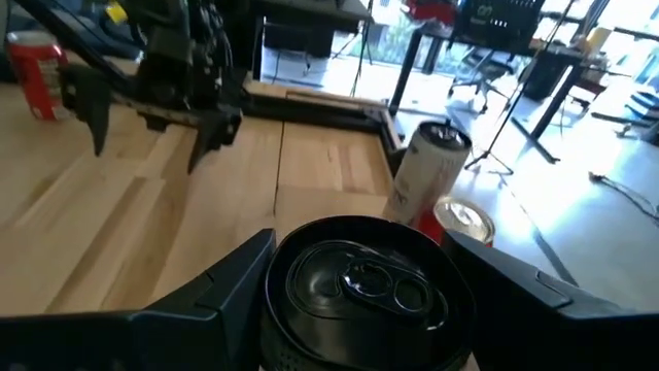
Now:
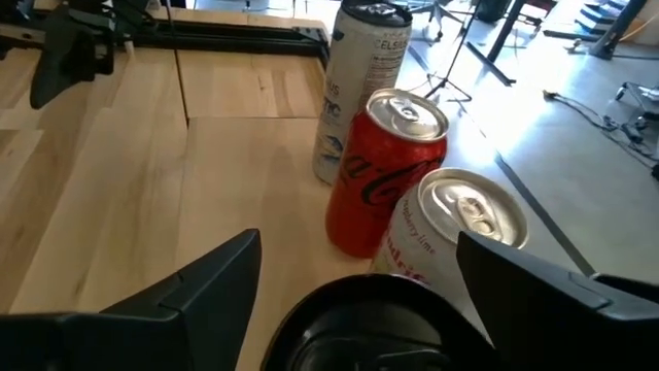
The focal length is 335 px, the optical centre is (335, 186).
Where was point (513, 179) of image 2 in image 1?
[550, 256]
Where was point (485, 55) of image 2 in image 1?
[529, 131]
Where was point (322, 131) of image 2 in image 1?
[390, 214]
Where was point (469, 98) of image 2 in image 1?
[510, 172]
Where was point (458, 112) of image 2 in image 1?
[499, 185]
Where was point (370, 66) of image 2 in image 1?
[435, 174]
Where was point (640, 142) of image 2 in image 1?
out of view
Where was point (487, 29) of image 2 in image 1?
[533, 106]
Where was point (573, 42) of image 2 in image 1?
[622, 126]
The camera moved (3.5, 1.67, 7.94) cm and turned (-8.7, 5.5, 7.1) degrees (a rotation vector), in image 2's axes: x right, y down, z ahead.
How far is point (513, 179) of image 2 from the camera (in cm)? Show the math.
In image 1: (550, 256)
Lens distortion: small
Corrected for the turn = (550, 256) rotated by (8.7, -5.5, -7.1) degrees = (508, 179)
Disparity in x = 508 − 513 = -5 px, too small to triangulate
Depth ≈ 188.5 cm
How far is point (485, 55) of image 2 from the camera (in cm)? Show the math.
In image 1: (529, 131)
Lens distortion: small
Corrected for the turn = (529, 131) rotated by (8.7, -5.5, -7.1) degrees = (484, 59)
Disparity in y = 59 − 55 = 4 px, too small to triangulate
Depth ≈ 311.2 cm
